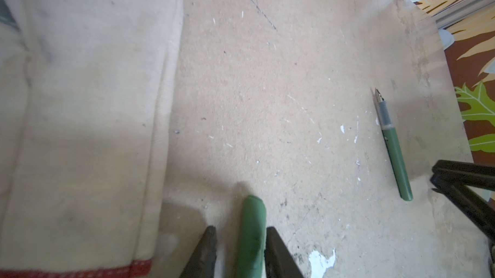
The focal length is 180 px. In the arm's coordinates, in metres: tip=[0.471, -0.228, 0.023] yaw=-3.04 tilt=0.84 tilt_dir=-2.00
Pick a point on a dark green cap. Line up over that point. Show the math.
Dark green cap: pixel (252, 214)
Spot straight below the gripper: (232, 233)
Offset right in the picture ≈ 0.008 m
Offset up in the picture ≈ 0.010 m
Picture right, in the arm's axes = (cos(yaw), sin(yaw)) = (cos(-3.04), sin(-3.04)) = (-0.995, -0.101)
Picture up, in the arm's axes = (-sin(yaw), cos(yaw)) = (0.101, -0.995)
Move = offset right × picture right + offset up × picture up = 0.008 × (-0.995, -0.101) + 0.010 × (0.101, -0.995) = (-0.007, -0.011) m
Target = tip + move = (0.471, -0.228) + (-0.007, -0.011) = (0.464, -0.239) m
Distance to move = √((-0.007)² + (-0.011)²) = 0.013 m
Already lined up (within 0.02 m)? 0.013 < 0.02, so yes
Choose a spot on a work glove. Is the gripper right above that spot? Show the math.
Work glove: pixel (79, 115)
Spot straight below the gripper: (232, 233)
Offset right in the picture ≈ -0.072 m
Offset up in the picture ≈ 0.051 m
Picture right, in the arm's axes = (cos(yaw), sin(yaw)) = (cos(-3.04), sin(-3.04)) = (-0.995, -0.101)
Picture up, in the arm's axes = (-sin(yaw), cos(yaw)) = (0.101, -0.995)
Move = offset right × picture right + offset up × picture up = -0.072 × (-0.995, -0.101) + 0.051 × (0.101, -0.995) = (0.077, -0.043) m
Target = tip + move = (0.471, -0.228) + (0.077, -0.043) = (0.548, -0.271) m
Distance to move = √(0.077² + (-0.043)²) = 0.088 m
Lined up (within 0.02 m)? 0.088 ≥ 0.02, so no
